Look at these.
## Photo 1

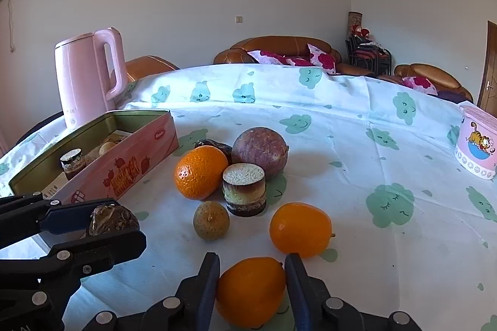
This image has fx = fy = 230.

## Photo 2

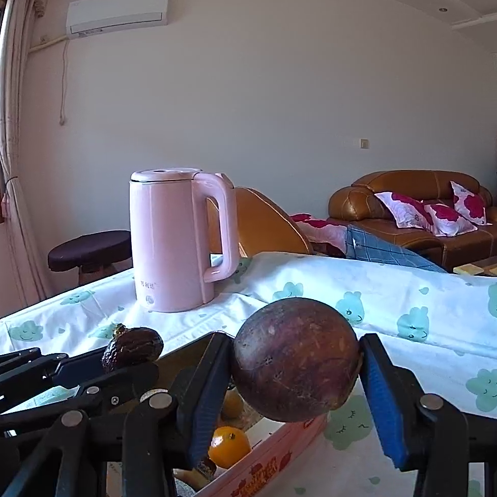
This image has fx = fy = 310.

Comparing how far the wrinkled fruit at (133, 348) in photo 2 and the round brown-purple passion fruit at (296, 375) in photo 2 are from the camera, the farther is the wrinkled fruit.
